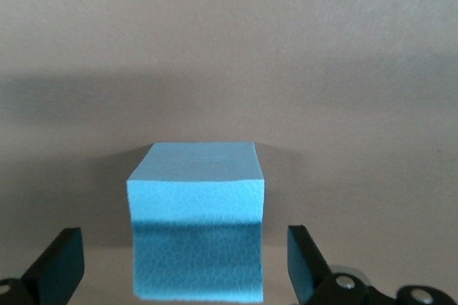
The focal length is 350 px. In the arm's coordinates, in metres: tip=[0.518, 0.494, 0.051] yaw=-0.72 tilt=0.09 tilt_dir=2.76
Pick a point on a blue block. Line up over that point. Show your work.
Blue block: pixel (196, 196)
Going straight down, the gripper lands at: (185, 233)
Error right in the picture ≈ 0.008 m
Error up in the picture ≈ 0.027 m
Picture right, in the arm's axes = (cos(yaw), sin(yaw)) = (cos(-0.72), sin(-0.72)) = (0.752, -0.659)
Picture up, in the arm's axes = (-sin(yaw), cos(yaw)) = (0.659, 0.752)
Move = error right × picture right + error up × picture up = 0.008 × (0.752, -0.659) + 0.027 × (0.659, 0.752) = (0.024, 0.015) m
Target = tip + move = (0.518, 0.494) + (0.024, 0.015) = (0.542, 0.509) m
Length of the move = √(0.024² + 0.015²) = 0.028 m
Lined up to begin with (within 0.02 m)? 0.028 ≥ 0.02, so no
